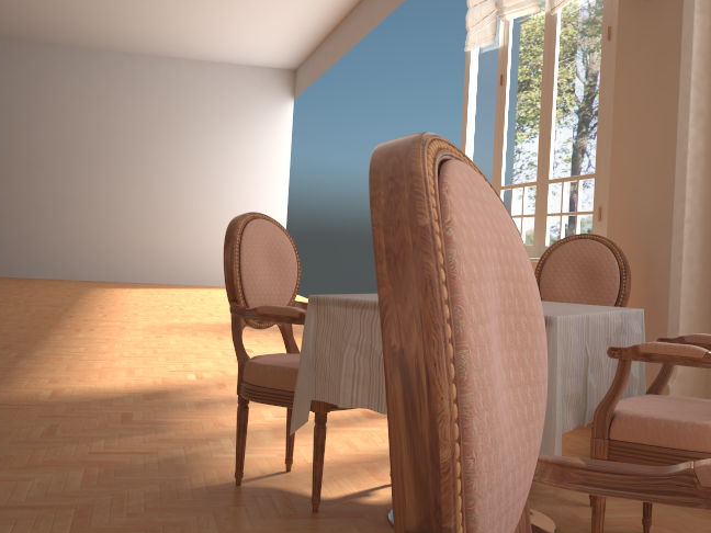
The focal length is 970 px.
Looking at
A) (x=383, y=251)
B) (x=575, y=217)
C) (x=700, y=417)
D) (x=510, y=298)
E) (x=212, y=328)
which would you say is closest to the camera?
(x=383, y=251)

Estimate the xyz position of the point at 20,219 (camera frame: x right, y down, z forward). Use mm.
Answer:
(-5656, -801, 16806)

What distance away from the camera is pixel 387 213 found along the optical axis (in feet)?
2.40

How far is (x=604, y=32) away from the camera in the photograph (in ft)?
17.4

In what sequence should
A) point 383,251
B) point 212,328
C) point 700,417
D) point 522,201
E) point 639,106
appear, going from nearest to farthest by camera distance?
point 383,251 < point 700,417 < point 639,106 < point 522,201 < point 212,328

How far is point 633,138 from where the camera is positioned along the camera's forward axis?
12.8 feet

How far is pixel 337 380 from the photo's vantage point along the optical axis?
2.81 meters

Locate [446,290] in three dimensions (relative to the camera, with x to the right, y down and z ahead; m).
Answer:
(0.07, 0.02, 0.70)

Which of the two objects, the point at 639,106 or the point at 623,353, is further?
the point at 639,106

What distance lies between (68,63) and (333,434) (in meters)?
14.1

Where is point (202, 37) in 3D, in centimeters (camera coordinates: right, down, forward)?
(-241, -362, 1539)

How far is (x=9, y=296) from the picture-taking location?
12.1 m

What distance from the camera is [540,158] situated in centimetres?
611

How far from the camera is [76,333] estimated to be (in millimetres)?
8064

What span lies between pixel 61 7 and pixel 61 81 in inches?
122

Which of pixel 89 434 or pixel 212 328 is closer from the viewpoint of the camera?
pixel 89 434

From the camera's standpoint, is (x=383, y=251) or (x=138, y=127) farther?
(x=138, y=127)

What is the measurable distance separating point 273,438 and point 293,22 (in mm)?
10594

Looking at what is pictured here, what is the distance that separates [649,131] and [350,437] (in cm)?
181

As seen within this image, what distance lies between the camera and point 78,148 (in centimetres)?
1695

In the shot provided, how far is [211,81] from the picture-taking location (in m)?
17.4

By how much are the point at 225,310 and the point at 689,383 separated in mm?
8435

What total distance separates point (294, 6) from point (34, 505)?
35.3 feet
